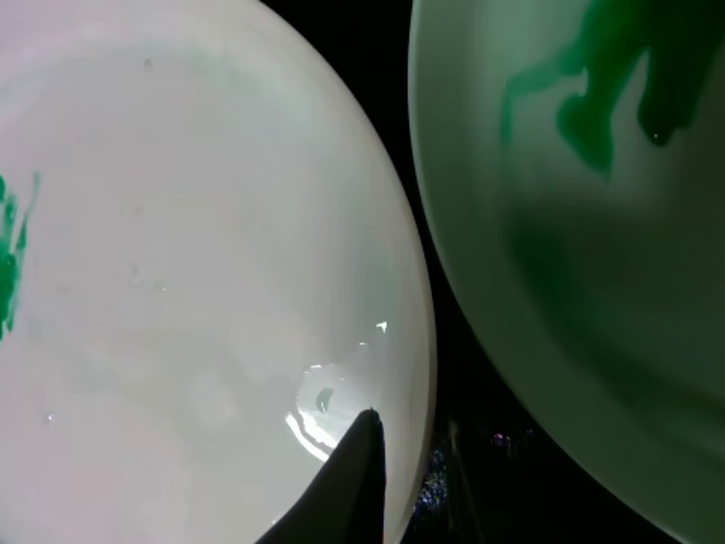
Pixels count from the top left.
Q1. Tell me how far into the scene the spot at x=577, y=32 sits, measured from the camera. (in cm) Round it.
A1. That's 9 centimeters.

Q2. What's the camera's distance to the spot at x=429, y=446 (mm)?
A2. Roughly 113 millimeters.

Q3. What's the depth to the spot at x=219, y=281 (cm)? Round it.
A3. It's roughly 13 centimeters from the lens.

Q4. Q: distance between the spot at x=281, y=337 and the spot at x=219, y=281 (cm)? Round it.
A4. My estimate is 2 centimeters.

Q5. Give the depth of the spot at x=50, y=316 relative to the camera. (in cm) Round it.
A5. Approximately 14 centimeters.

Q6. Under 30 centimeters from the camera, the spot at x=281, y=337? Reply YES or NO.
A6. YES

